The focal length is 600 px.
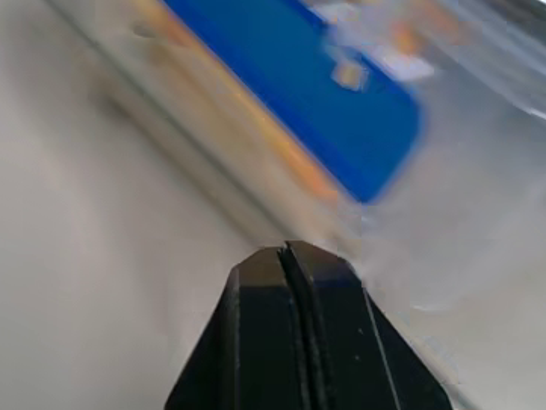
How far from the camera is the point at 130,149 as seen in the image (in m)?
0.204

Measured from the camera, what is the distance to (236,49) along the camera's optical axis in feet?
0.434

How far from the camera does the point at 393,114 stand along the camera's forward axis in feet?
0.387

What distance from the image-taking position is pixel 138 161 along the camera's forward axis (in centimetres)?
20.0

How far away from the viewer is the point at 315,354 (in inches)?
2.52

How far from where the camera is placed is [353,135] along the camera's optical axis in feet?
0.394

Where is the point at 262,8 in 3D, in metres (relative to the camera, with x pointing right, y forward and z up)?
(-0.002, 0.131, 0.043)

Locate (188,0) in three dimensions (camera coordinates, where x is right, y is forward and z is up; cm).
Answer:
(-2.0, 14.0, 4.8)

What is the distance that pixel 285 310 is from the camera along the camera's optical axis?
0.228ft

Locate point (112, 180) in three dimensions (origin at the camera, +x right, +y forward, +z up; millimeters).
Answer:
(-52, 193, 8)

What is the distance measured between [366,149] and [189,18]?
5.4 centimetres

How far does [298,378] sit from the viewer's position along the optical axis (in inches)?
2.42

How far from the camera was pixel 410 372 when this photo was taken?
0.066 m
